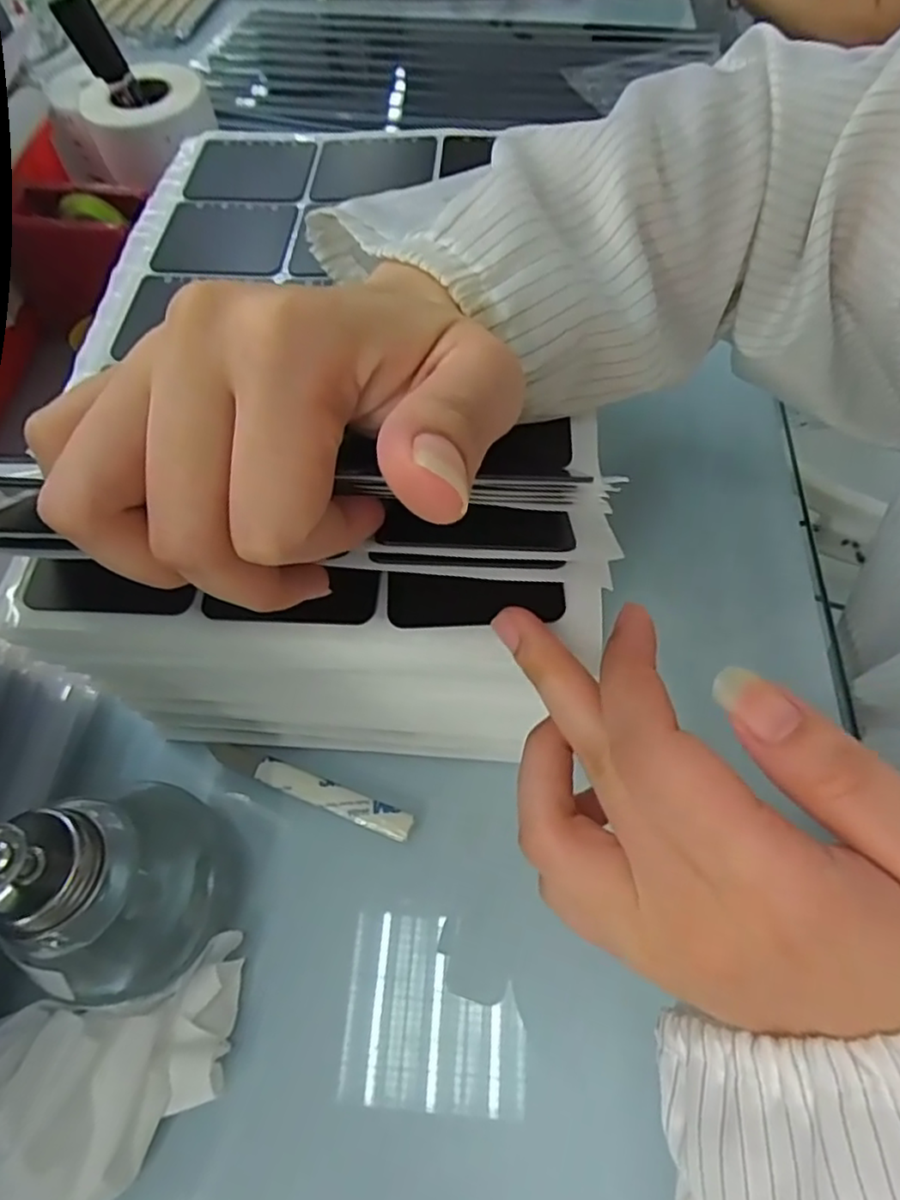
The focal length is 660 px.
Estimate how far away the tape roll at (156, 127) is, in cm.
46.3
